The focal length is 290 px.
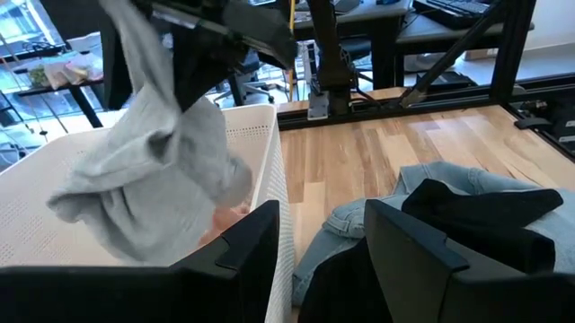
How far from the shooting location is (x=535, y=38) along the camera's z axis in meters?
2.764

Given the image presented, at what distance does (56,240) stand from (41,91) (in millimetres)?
2395

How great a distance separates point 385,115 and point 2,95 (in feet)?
14.278

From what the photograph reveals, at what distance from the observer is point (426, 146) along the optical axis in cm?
58.7

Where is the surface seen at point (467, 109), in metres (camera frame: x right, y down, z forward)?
(0.413, -0.127, 0.670)

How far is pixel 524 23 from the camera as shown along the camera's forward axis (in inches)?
22.34

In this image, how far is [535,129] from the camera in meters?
0.563

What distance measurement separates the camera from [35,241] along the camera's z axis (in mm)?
328

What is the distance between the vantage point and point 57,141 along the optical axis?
0.366 metres

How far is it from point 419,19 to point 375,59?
259 millimetres

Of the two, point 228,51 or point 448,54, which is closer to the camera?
point 228,51

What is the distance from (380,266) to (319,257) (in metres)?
0.302

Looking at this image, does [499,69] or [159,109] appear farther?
[499,69]

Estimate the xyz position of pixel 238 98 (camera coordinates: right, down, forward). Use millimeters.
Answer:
(-417, -537, 2355)

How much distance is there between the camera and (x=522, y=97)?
65.1 centimetres

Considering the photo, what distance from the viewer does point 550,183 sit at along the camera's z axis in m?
0.448

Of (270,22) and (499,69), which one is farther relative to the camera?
(499,69)
